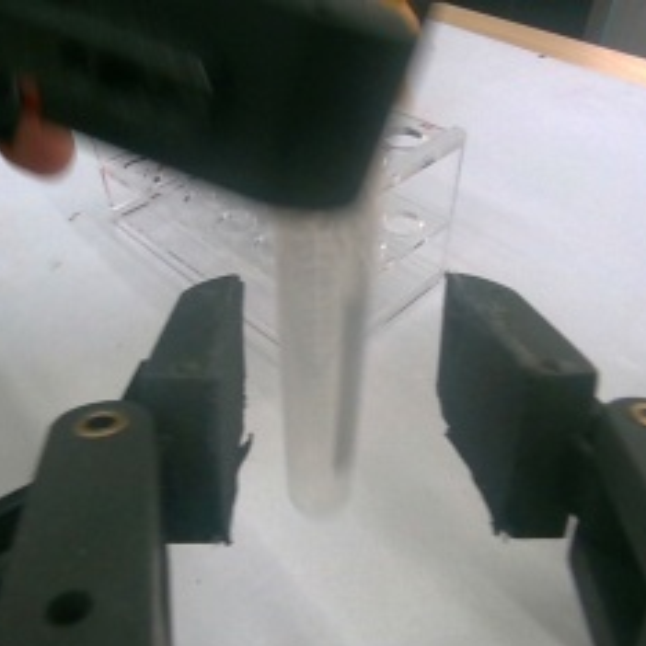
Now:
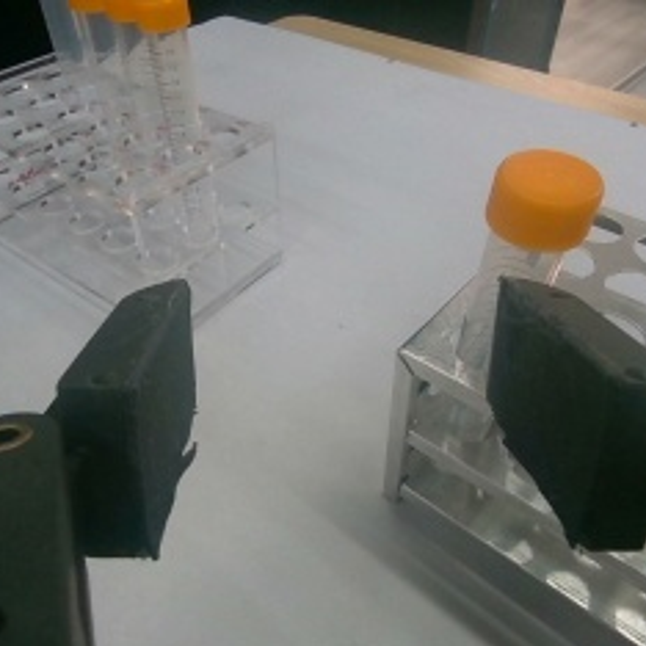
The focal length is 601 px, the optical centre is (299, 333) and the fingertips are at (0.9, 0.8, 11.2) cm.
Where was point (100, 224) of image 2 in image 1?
[251, 228]
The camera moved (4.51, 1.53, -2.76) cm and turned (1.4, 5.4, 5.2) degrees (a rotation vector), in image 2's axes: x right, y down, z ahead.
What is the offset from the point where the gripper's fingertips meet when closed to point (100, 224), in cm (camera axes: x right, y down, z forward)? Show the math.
Match in image 1: (251, 228)
Lens distortion: small
With the camera's turn undone = (251, 228) rotated by (-1.4, -5.4, -5.2) degrees = (185, 249)
Disparity in x = 185 − 100 = 85 px
Pixels from centre = 185 − 299 = -114 px
Depth = (focal length × move right − pixels from centre × move ahead) ÷ disparity = (601 × 4.51 − (-114) × (-2.76)) ÷ 85 = (2710.51 − 314.64) ÷ 85 = 2395.87 ÷ 85 = 28.2 cm
Right of the camera = (x − centre x) × depth ÷ focal length = (100 − 299) × 28.2 ÷ 601 = -9.3 cm
Down from the camera = (y − centre y) × depth ÷ focal length = (224 − 333) × 28.2 ÷ 601 = -5.1 cm
From the fingertips = (right, down, depth) − fingertips = (-9.3, -5.1, 28.2) − (0.9, 0.8, 11.2) = (-10.2, -5.9, 17.0) cm
Between the fingers? no
